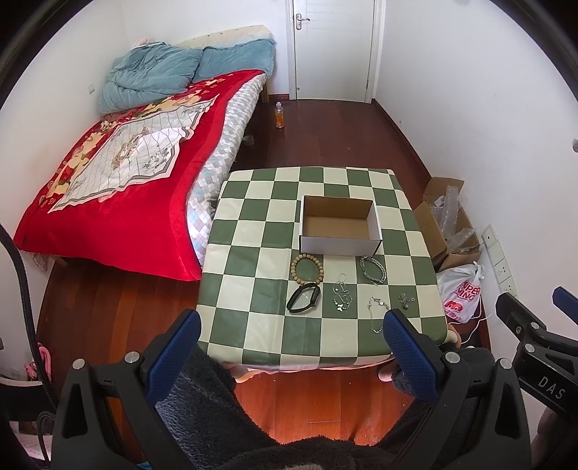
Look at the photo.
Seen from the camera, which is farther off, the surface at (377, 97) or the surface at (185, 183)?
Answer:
That's the surface at (377, 97).
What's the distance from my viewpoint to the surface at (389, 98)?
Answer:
About 161.9 cm from the camera.
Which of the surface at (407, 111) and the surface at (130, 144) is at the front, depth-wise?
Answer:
That would be the surface at (130, 144).
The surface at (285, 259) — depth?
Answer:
Maybe 50.5 cm.
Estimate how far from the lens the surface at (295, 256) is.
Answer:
Depth: 50.9 cm.
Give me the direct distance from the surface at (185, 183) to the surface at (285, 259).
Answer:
Somewhere around 38.0 cm.
